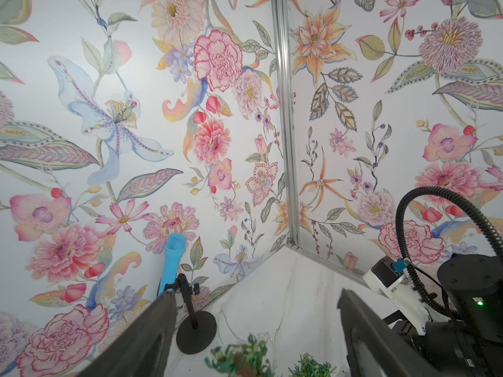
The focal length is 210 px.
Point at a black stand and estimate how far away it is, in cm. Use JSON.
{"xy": [197, 329], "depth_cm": 59.2}
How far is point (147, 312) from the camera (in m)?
0.08
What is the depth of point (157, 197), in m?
0.54
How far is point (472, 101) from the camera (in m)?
0.44
